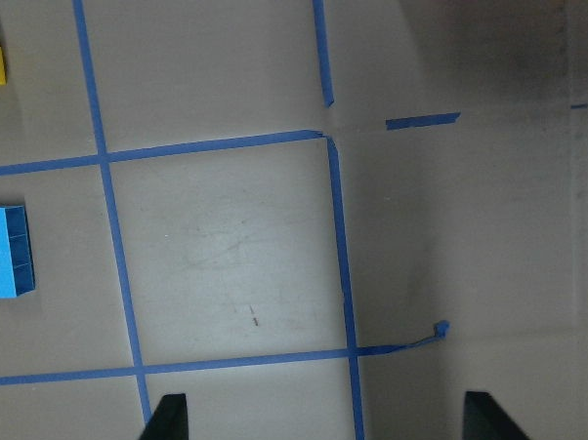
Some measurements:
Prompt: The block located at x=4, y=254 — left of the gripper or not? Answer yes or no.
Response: Yes.

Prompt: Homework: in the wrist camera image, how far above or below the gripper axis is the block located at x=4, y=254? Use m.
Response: 0.006 m up.

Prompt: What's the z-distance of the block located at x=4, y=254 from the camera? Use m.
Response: 0.468 m.

